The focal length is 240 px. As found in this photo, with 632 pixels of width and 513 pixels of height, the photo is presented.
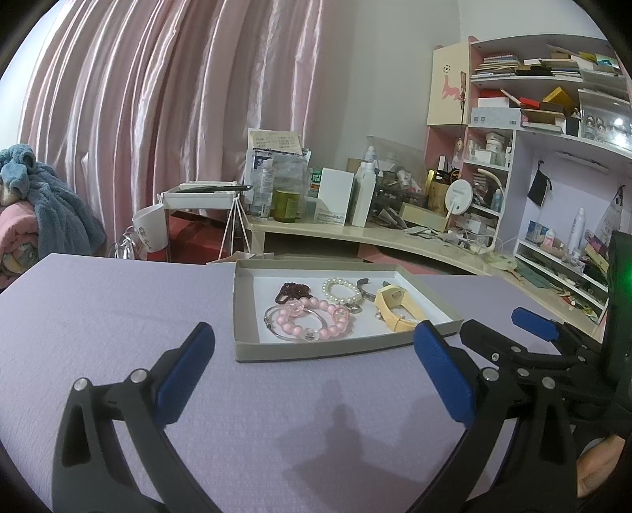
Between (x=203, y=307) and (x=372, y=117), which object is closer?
(x=203, y=307)

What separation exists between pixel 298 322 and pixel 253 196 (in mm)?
519

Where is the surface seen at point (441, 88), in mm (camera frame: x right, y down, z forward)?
(690, -924, 954)

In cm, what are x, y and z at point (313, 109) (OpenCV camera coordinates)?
(-0.6, -61.2, 86.5)

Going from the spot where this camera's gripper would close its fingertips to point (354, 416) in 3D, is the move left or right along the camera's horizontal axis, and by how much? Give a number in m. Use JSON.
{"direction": "right", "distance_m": 0.034}

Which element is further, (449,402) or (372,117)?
(372,117)

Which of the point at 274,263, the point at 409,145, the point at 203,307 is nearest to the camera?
the point at 203,307

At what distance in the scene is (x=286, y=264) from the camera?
38.9 centimetres

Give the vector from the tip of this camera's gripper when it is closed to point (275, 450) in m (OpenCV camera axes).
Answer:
(-0.028, 0.104, 0.002)

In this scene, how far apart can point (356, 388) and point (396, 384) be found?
44 mm

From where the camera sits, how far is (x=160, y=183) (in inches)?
31.81

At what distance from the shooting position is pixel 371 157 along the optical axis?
3.475 feet

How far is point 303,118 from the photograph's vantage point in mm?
888

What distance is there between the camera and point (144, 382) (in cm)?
5.5

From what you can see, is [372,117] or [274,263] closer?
[274,263]

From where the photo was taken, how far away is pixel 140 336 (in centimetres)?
20.2

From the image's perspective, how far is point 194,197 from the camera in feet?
1.840

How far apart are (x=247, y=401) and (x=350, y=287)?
0.833ft

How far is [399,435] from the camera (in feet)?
0.499

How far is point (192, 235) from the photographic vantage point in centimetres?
65.4

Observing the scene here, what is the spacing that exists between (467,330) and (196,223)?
0.786 meters

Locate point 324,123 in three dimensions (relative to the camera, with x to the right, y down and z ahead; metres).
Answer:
(0.042, -0.611, 0.982)

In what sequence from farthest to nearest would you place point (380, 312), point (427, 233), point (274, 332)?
point (427, 233)
point (380, 312)
point (274, 332)

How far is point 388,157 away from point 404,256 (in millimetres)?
566

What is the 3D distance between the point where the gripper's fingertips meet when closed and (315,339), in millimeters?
138

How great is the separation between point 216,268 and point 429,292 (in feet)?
1.154

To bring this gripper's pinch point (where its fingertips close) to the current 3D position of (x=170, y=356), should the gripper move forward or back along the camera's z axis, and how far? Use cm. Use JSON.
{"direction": "back", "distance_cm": 5.9}
